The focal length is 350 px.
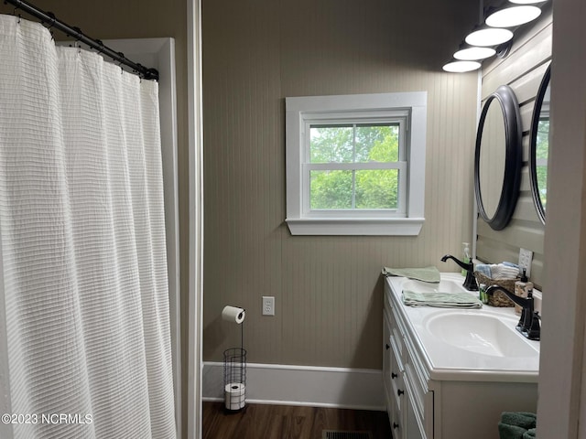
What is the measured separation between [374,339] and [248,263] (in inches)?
36.8

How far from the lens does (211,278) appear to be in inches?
90.9

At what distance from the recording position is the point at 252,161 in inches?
87.0

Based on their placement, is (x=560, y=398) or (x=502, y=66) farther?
(x=502, y=66)

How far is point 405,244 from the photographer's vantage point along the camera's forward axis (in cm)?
215

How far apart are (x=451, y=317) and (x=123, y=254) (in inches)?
50.2

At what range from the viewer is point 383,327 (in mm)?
2172

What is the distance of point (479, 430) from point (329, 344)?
1.26 metres

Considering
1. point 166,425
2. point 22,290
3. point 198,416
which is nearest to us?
point 22,290

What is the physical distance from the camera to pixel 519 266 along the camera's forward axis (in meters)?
1.52

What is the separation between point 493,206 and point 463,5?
3.88 feet

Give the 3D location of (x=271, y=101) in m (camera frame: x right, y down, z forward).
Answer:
(-0.13, -0.73, 2.17)

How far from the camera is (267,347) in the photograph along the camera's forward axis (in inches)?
90.2

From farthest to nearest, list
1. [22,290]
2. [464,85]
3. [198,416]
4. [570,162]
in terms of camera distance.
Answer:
[464,85] → [198,416] → [22,290] → [570,162]

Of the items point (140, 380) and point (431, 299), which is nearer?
point (140, 380)

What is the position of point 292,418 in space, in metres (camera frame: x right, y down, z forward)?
(0.00, 1.21, 2.11)

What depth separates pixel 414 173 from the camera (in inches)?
82.3

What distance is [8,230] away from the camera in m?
0.80

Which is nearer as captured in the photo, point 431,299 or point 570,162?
point 570,162

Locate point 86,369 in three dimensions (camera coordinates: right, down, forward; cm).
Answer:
(-56, 40, 94)

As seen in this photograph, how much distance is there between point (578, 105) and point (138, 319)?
120 centimetres

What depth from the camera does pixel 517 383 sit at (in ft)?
3.33

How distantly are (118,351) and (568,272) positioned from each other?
112 cm
